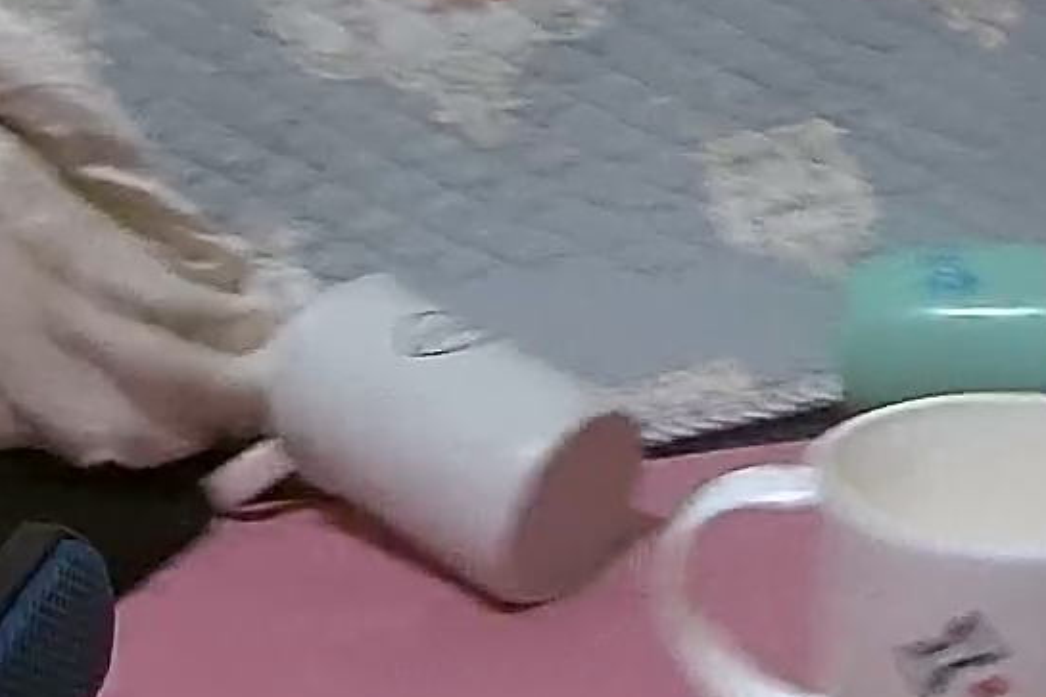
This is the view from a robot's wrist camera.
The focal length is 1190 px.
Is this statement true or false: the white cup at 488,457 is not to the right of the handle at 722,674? True.
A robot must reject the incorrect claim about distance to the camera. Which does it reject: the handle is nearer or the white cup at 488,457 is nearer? The white cup is nearer.
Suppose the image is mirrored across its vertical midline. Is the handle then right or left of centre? Left.
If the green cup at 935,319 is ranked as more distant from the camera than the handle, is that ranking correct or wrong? Correct.
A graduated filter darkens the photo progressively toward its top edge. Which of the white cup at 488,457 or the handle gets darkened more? The white cup.
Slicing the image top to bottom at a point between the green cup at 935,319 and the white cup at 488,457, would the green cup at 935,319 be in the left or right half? Right.
